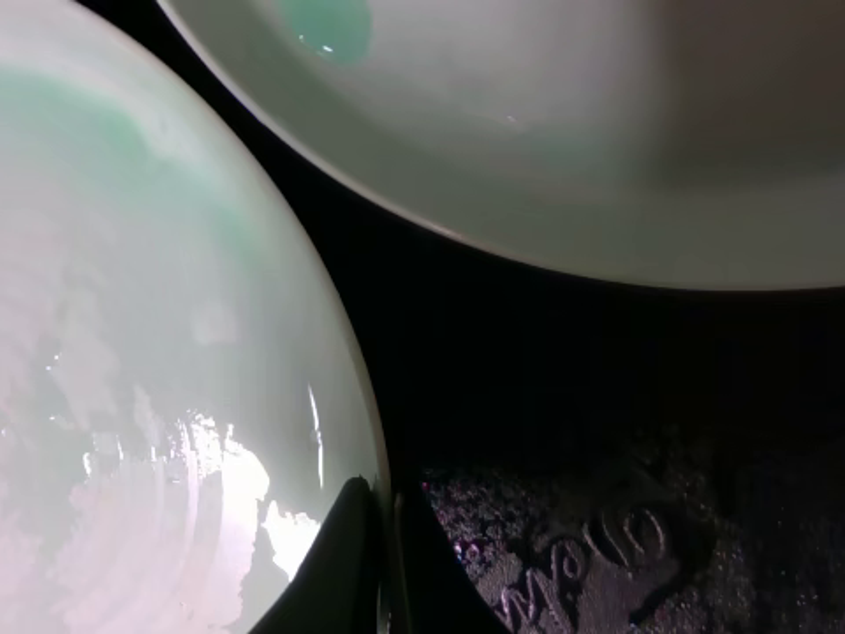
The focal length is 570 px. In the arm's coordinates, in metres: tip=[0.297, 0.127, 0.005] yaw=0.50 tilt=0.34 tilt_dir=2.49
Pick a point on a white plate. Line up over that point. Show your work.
White plate: pixel (97, 428)
Where the gripper would land: (377, 503)
Offset right in the image: about -0.055 m
Offset up in the image: about 0.010 m
Image right, in the arm's axes = (cos(yaw), sin(yaw)) = (cos(0.50), sin(0.50)) = (0.878, 0.479)
Image up, in the arm's axes = (-sin(yaw), cos(yaw)) = (-0.479, 0.878)
Move = offset right * image right + offset up * image up = -0.055 * (0.878, 0.479) + 0.010 * (-0.479, 0.878) = (-0.053, -0.018) m
Target = tip + move = (0.297, 0.127) + (-0.053, -0.018) = (0.244, 0.109) m
Length of the move = sqrt((-0.053)^2 + (-0.018)^2) = 0.056 m
Lined up to begin with (within 0.02 m)? 0.056 >= 0.02, so no
